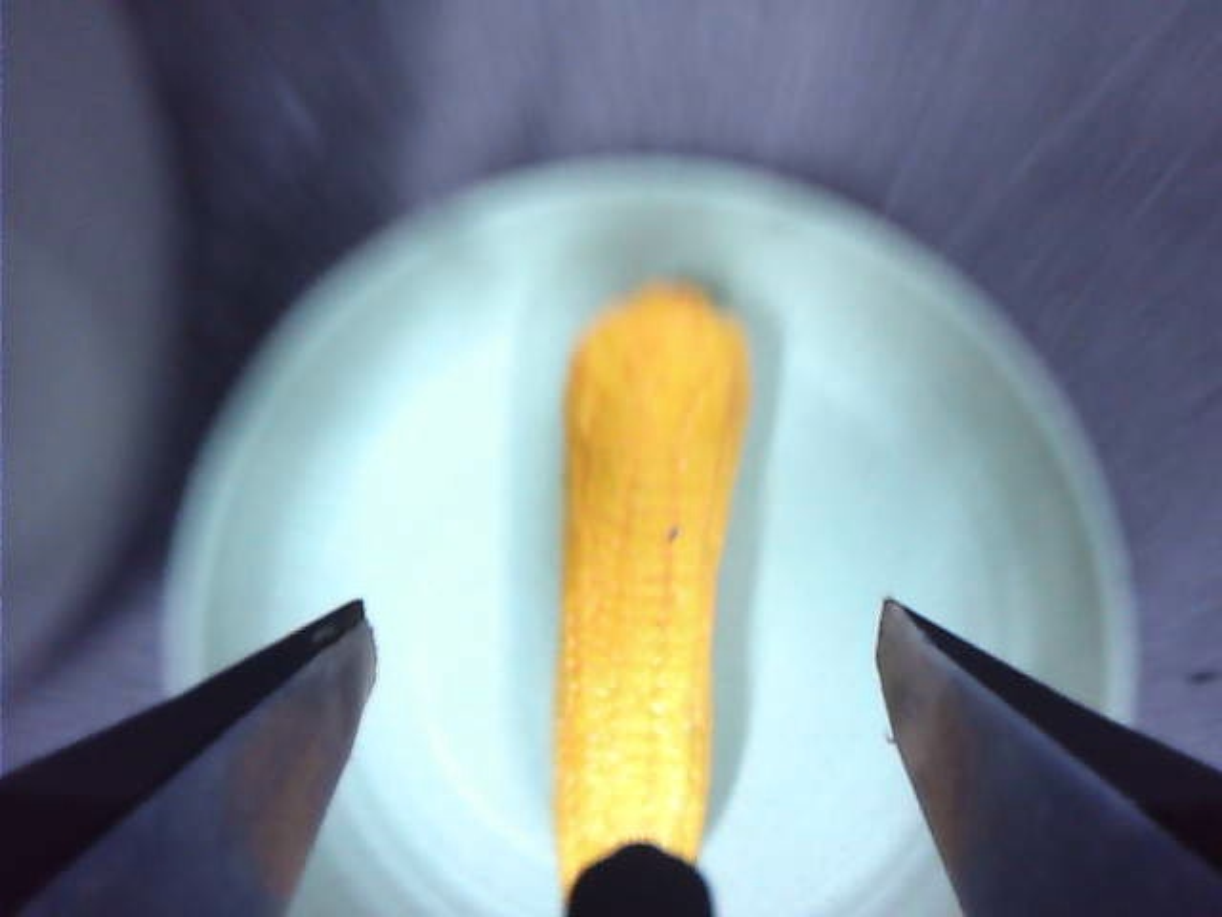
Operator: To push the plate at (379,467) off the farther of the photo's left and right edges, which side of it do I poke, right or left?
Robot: left
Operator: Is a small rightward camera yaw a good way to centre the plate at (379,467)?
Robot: no
